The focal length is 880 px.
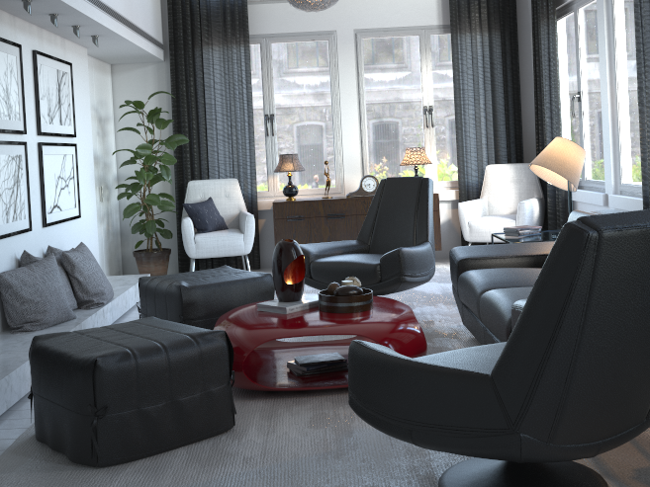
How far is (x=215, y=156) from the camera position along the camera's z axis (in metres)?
7.69

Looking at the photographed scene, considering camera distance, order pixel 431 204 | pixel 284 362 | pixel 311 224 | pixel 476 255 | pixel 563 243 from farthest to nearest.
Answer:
pixel 311 224
pixel 431 204
pixel 476 255
pixel 284 362
pixel 563 243

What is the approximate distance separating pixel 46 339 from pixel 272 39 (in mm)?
4933

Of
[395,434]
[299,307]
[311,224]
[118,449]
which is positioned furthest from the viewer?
[311,224]

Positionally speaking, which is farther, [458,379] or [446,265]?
[446,265]

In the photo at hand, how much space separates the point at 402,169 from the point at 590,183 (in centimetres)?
179

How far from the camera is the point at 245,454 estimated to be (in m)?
3.01

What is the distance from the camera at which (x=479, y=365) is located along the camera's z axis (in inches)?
101

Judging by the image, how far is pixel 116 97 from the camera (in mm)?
7728

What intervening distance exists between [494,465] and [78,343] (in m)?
1.51

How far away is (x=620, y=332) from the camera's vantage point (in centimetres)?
214

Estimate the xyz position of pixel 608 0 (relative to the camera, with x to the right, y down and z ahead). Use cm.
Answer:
(195, -167, 591)

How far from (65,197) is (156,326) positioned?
2.74 m

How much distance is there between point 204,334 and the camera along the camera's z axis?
3.19 meters

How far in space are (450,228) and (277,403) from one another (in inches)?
179

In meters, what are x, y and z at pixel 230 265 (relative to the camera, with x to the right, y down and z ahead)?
(-0.83, 0.19, 7.74)

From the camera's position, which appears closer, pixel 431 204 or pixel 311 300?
pixel 311 300

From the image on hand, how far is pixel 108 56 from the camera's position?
7.12 metres

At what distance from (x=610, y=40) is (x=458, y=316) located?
231 cm

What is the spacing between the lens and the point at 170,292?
452cm

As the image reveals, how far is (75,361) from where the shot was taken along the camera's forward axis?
2.99 metres

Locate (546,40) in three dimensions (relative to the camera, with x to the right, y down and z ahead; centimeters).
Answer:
(179, -165, 698)

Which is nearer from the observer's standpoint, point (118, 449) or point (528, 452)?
point (528, 452)
